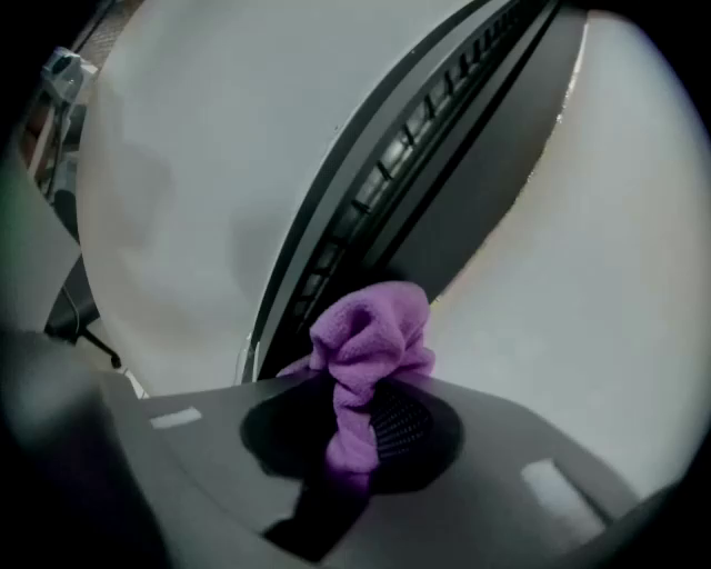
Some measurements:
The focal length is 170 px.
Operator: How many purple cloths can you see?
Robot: Just one.
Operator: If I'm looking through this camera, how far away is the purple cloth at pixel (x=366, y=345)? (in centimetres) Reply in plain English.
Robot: The estimated depth of the purple cloth at pixel (x=366, y=345) from the camera is 7.8 cm.
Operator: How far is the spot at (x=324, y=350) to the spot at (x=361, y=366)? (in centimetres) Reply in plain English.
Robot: A string stretched from the spot at (x=324, y=350) to the spot at (x=361, y=366) would measure 2.0 cm.
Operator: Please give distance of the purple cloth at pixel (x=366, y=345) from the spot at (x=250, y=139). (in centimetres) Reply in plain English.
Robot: distance from the purple cloth at pixel (x=366, y=345) to the spot at (x=250, y=139) is roughly 17.5 cm
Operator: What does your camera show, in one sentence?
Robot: It shows a crumpled purple cloth at my gripper, near a dark slotted gap between two large pale surfaces.
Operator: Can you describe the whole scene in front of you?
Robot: A bunched-up purple cloth is at the end of my gripper, in front of a dark, narrow gap with a row of slots or ribs along it. Large smooth pale surfaces rise on both sides of the gap. At the far left, part of a cluttered room is visible.
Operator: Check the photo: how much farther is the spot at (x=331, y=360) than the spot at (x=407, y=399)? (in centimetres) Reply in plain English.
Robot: The depth of the spot at (x=331, y=360) minus the depth of the spot at (x=407, y=399) comes out to 2.2 cm.
